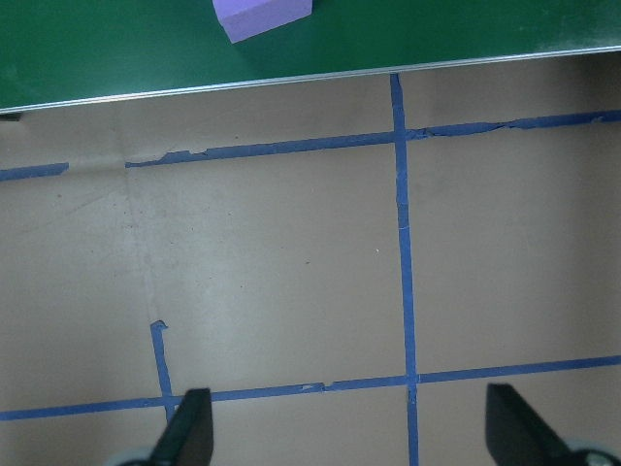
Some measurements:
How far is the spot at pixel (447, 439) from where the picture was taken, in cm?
46.9 centimeters
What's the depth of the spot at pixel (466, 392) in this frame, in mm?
459 millimeters
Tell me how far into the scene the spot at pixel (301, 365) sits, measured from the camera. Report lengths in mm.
452 millimeters
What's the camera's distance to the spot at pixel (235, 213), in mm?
421 millimeters
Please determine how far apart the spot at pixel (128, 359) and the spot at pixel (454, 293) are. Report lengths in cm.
33.0 centimeters
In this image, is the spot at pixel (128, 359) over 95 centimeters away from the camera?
nope
